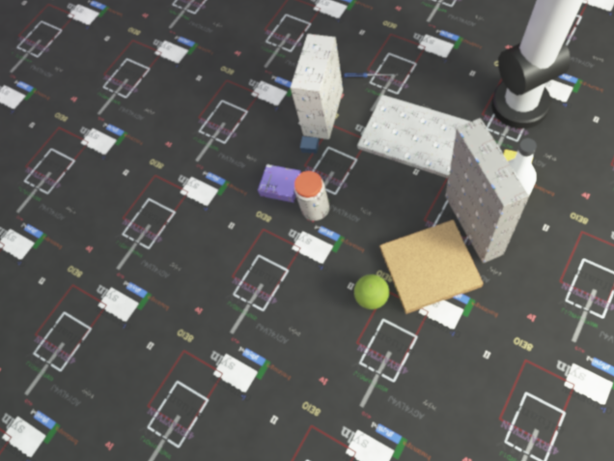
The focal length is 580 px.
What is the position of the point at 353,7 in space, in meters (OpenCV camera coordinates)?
(0.135, -0.636, 1.653)

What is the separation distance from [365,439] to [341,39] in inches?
41.44

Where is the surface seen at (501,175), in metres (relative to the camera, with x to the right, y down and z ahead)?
(0.360, -0.102, 1.052)

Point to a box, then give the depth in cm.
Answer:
(431, 266), 127.9 cm

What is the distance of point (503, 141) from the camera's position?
4.618ft

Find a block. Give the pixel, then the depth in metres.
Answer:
[309, 145], 1.457 metres

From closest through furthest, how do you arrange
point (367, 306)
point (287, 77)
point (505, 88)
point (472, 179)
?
1. point (472, 179)
2. point (367, 306)
3. point (505, 88)
4. point (287, 77)

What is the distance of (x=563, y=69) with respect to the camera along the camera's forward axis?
49.86 inches

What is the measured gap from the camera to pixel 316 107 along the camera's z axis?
4.489ft

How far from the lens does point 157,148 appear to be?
154.6 cm

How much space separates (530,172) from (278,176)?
0.595 meters

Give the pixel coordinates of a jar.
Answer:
(311, 195)

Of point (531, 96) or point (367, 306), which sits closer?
point (367, 306)

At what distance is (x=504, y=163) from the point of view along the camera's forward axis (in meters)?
1.060

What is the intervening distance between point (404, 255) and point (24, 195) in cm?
98.7

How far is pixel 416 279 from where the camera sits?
4.171ft

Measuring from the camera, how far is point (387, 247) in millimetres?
1312

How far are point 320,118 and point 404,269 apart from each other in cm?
41.9

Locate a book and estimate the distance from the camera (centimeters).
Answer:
(411, 135), 143.3 centimeters

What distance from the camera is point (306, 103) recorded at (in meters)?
1.364
